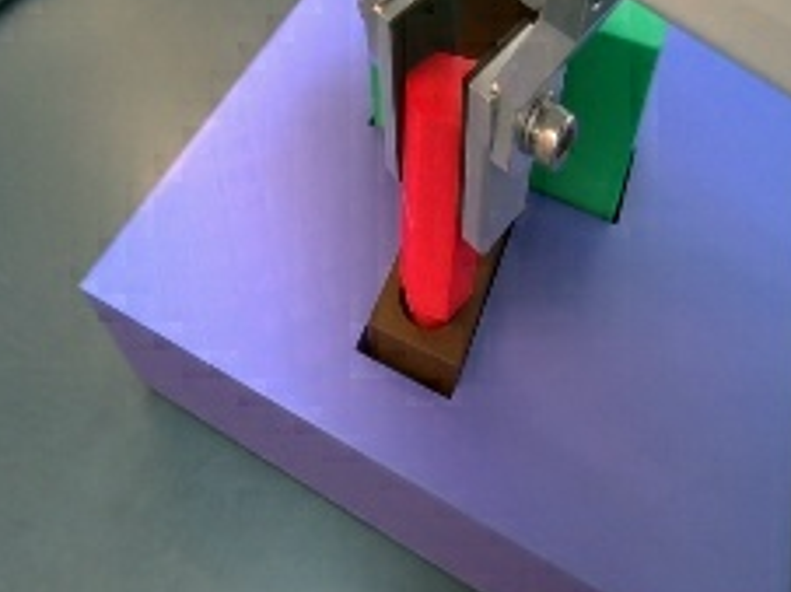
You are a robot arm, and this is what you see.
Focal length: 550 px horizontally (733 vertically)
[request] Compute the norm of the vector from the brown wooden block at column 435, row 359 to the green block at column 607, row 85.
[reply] Roughly 84 mm.
